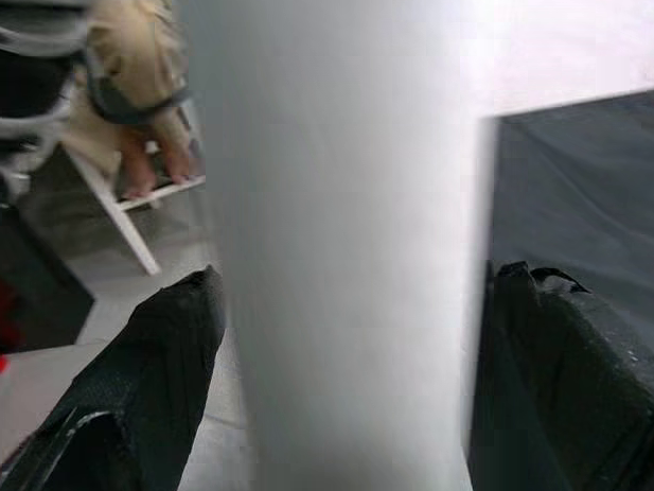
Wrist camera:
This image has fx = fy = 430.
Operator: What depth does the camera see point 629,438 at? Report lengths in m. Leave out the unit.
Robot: 0.064
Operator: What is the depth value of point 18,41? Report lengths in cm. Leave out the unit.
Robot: 18.9
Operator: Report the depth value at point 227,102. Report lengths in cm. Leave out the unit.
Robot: 7.5
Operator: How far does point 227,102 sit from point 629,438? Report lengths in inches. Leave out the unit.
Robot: 3.3
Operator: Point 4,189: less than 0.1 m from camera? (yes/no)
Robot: No.
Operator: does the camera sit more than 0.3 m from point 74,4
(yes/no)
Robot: No.
